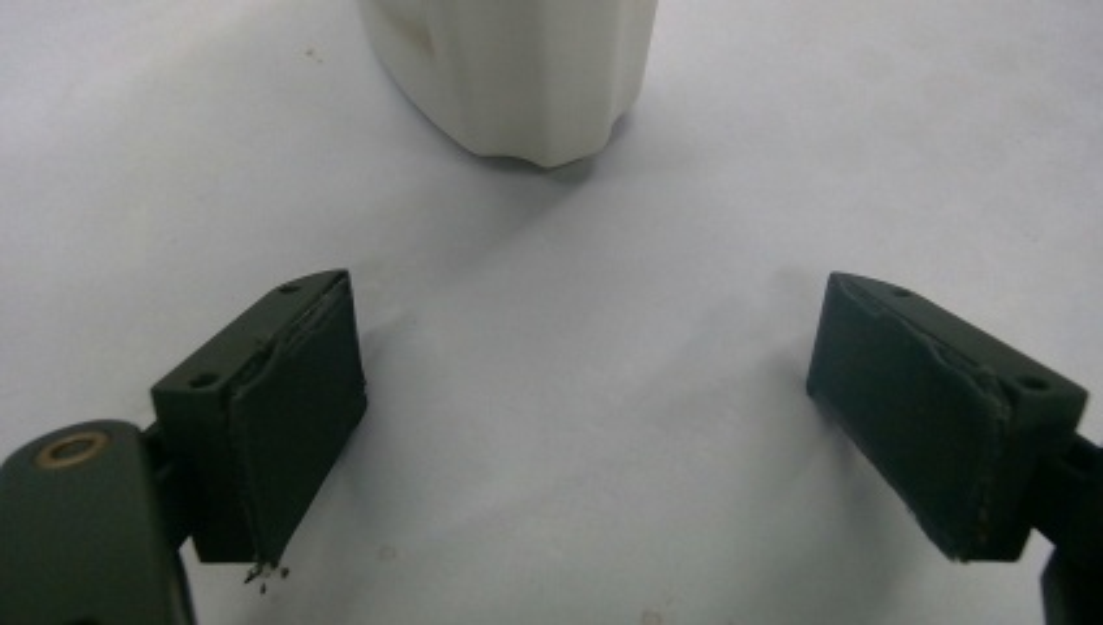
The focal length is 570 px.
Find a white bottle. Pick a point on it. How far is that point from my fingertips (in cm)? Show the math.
Where the fingertips would meet: at (602, 322), depth ≈ 11.2 cm
White bottle: at (518, 71), depth ≈ 9.7 cm
Forward = object depth - fingertip depth = 9.7 - 11.2 = -1.5 cm
Right of the fingertips ≈ -1.6 cm
Down from the fingertips ≈ -4.4 cm
Total distance = √(forward² + right² + down²) = √((-1.5)² + (-1.6)² + (-4.4)²) = 4.9 cm
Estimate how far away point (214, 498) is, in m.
0.062
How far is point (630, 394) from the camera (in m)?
0.103
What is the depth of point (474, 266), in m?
0.113
